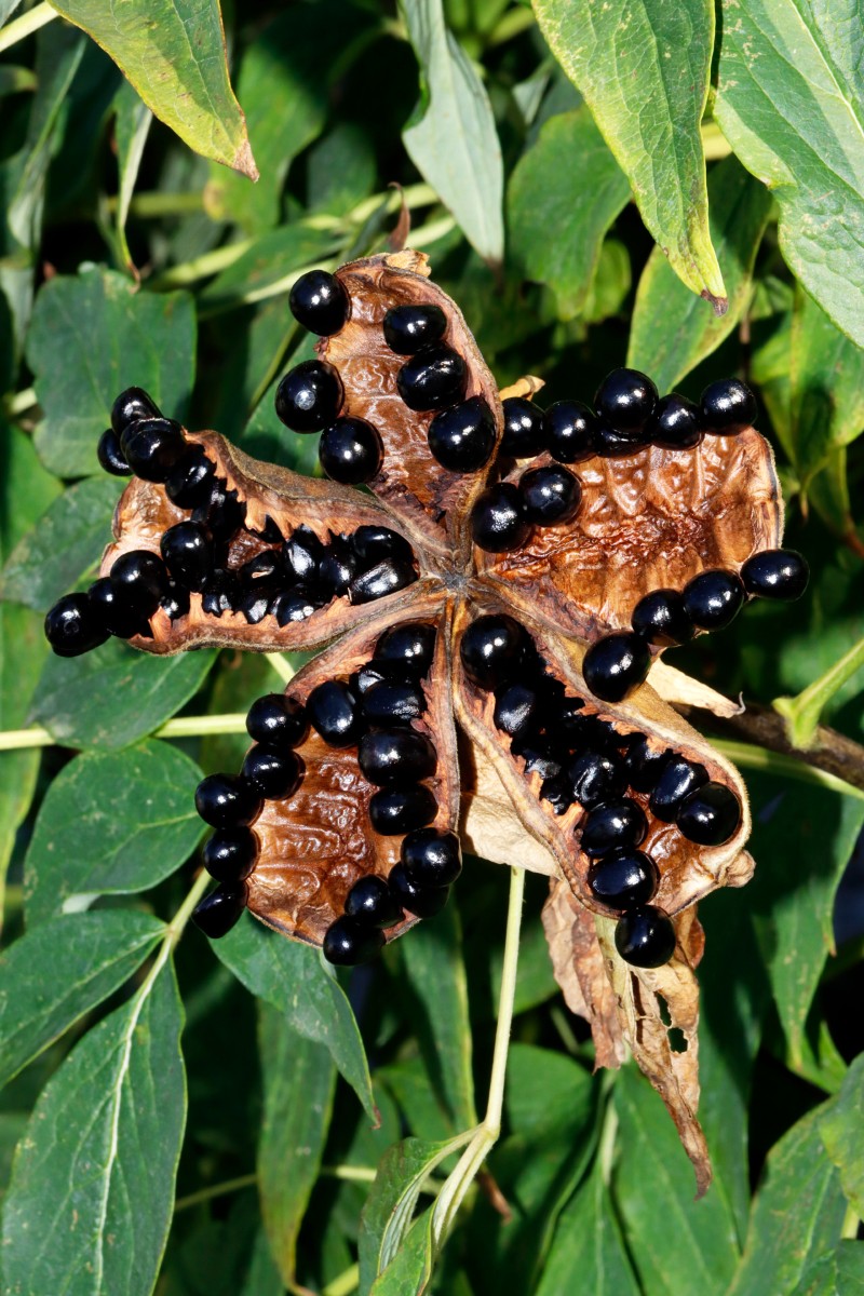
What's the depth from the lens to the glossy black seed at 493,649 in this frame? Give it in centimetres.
22.3
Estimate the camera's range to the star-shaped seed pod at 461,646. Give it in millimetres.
228
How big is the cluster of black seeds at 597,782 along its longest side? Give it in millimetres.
44
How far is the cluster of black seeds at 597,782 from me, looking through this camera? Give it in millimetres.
222
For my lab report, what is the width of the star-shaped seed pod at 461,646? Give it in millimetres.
80
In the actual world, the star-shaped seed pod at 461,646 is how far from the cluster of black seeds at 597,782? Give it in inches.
0.9
